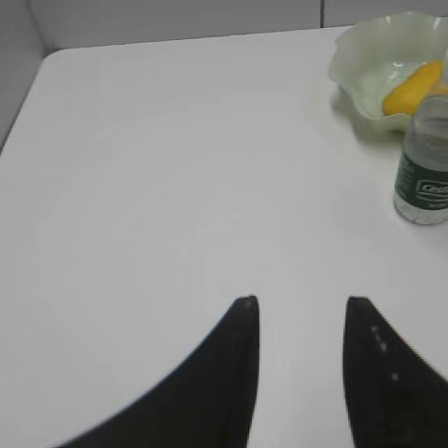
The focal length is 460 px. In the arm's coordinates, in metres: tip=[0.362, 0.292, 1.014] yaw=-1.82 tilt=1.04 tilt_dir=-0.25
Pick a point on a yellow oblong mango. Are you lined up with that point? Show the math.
Yellow oblong mango: pixel (411, 86)
Where the gripper would land, going straight down: below the image
Offset right in the image ≈ 0.126 m
Offset up in the image ≈ 0.368 m
Image right, in the arm's axes = (cos(yaw), sin(yaw)) = (cos(-1.82), sin(-1.82)) = (-0.247, -0.969)
Image up, in the arm's axes = (-sin(yaw), cos(yaw)) = (0.969, -0.247)
Move = offset right × image right + offset up × image up = 0.126 × (-0.247, -0.969) + 0.368 × (0.969, -0.247) = (0.325, -0.213) m
Goal = tip + move = (0.362, 0.292) + (0.325, -0.213) = (0.687, 0.079) m
Distance to move = √(0.325² + (-0.213)²) = 0.389 m
Lined up (within 0.02 m)? 0.389 ≥ 0.02, so no
